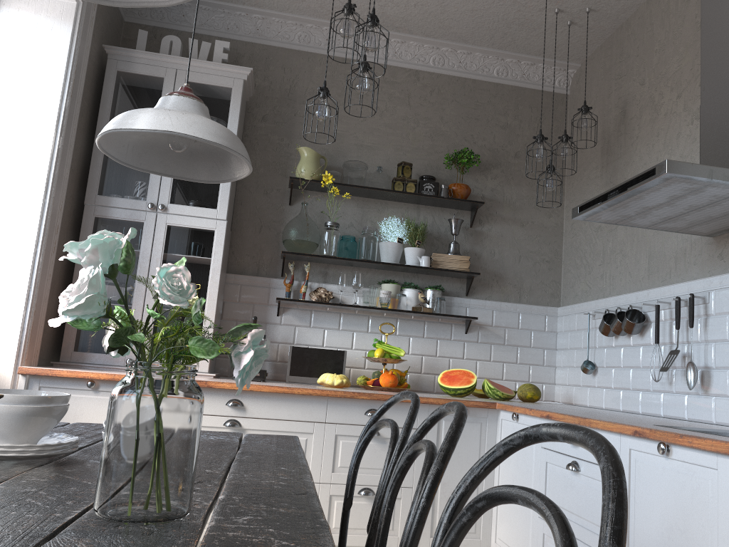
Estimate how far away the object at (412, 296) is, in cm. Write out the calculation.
Edges: (411, 282), (411, 310)
Actual span ≈ 19.0 cm
Span in the image = 310 − 282 = 28 px
Focal length ≈ 630 px
Depth = focal length × actual span ÷ span in the image = 630 × 19.0 ÷ 28 = 427.5 cm
